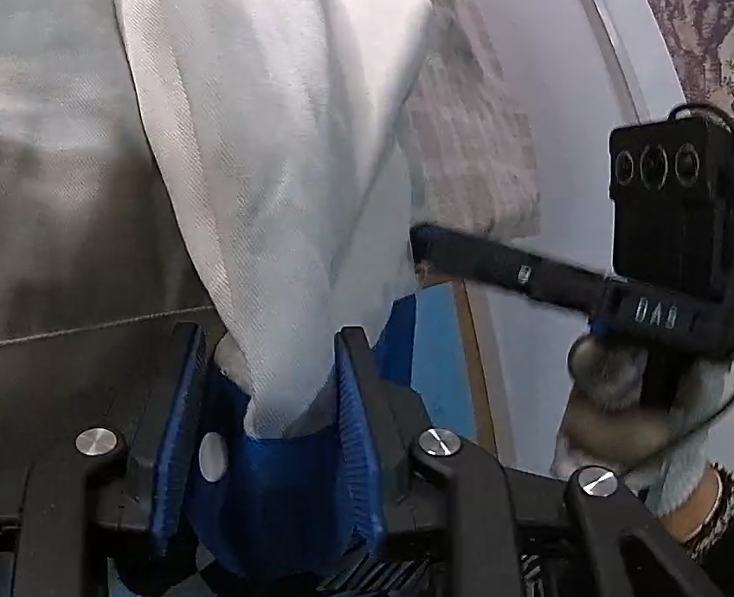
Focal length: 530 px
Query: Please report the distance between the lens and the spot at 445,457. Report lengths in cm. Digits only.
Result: 8
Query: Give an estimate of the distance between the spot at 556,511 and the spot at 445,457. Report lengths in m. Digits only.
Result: 0.02
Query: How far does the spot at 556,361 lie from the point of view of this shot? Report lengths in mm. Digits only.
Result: 1258
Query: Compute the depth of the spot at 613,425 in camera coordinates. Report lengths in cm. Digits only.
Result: 25
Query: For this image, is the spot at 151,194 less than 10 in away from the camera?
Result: Yes
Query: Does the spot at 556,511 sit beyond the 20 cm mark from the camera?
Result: No
